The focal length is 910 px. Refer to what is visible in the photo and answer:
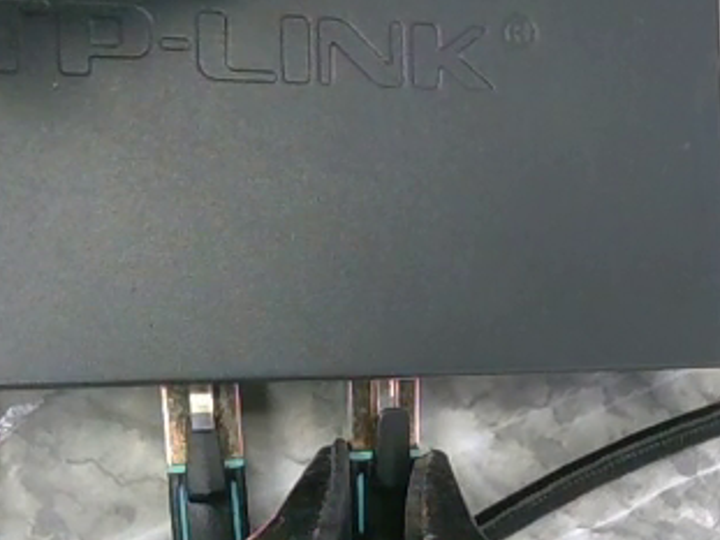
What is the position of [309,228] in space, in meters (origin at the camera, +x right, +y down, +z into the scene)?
(-0.008, -0.006, 0.141)

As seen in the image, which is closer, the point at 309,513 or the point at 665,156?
the point at 309,513

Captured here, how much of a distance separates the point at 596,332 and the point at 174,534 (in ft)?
0.245

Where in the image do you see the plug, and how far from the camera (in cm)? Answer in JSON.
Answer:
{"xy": [390, 439], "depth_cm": 14.2}

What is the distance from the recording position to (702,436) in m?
0.168

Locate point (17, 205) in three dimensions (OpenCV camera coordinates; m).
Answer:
(-0.049, -0.009, 0.135)

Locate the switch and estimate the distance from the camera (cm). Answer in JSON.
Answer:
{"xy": [237, 110], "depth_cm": 14.2}

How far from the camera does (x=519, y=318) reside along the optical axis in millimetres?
143

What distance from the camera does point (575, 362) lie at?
0.470ft

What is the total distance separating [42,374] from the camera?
132mm

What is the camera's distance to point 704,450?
169 mm

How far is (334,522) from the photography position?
106 mm

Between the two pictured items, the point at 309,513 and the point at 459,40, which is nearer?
the point at 309,513

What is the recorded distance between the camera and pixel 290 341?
138 millimetres

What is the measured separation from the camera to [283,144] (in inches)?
5.59

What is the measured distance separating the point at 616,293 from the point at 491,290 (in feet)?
0.069

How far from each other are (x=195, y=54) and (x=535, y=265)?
0.202 feet

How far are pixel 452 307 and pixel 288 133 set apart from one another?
3.7cm
